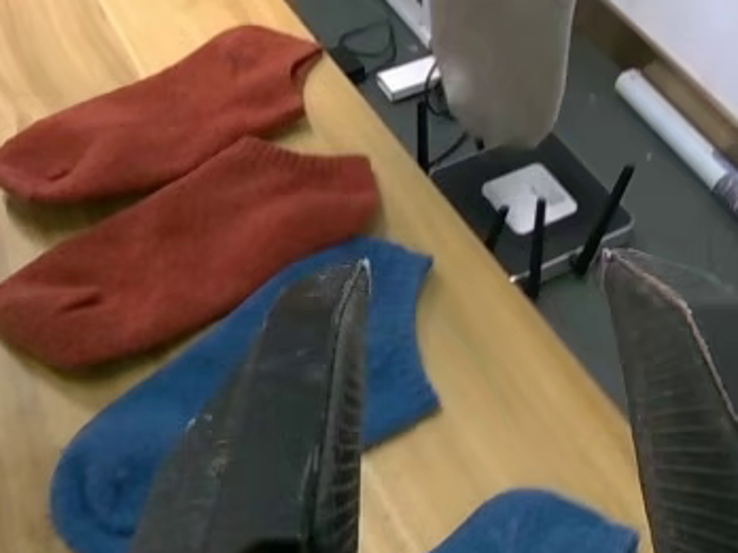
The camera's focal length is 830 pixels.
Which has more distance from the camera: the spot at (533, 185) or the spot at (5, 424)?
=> spot at (533, 185)
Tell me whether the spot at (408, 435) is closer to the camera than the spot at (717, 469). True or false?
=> false
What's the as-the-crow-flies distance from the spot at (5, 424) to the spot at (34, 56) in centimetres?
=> 26.0
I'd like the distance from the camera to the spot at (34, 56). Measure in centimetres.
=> 51.8
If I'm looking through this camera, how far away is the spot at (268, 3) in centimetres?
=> 54.8
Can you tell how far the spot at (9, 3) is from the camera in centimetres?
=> 55.4
